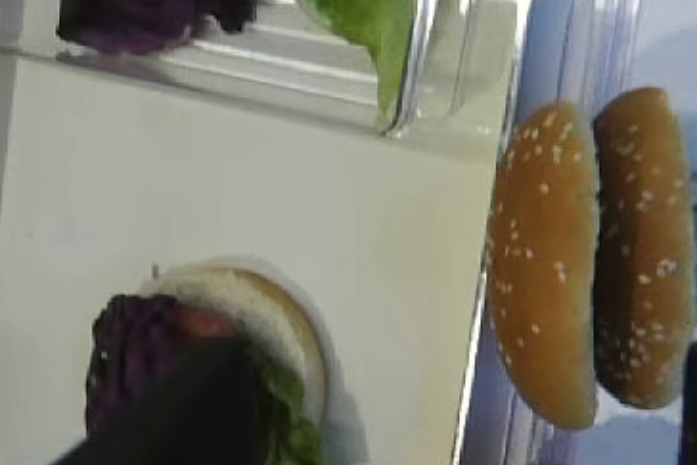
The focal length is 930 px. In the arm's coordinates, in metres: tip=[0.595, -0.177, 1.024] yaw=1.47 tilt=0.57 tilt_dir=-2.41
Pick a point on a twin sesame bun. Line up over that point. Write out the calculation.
Twin sesame bun: pixel (573, 328)
Where the gripper would land: (672, 290)
Offset right in the image ≈ -0.017 m
Offset up in the image ≈ -0.007 m
Image right, in the arm's axes = (cos(yaw), sin(yaw)) = (cos(1.47), sin(1.47)) = (0.101, 0.995)
Image up, in the arm's axes = (-sin(yaw), cos(yaw)) = (-0.995, 0.101)
Move = offset right × image right + offset up × image up = -0.017 × (0.101, 0.995) + (-0.007) × (-0.995, 0.101) = (0.005, -0.018) m
Goal = tip + move = (0.595, -0.177) + (0.005, -0.018) = (0.600, -0.195) m
Distance to move = √(0.005² + (-0.018)²) = 0.019 m
Lined up before moving (within 0.02 m)? 0.019 < 0.02, so yes
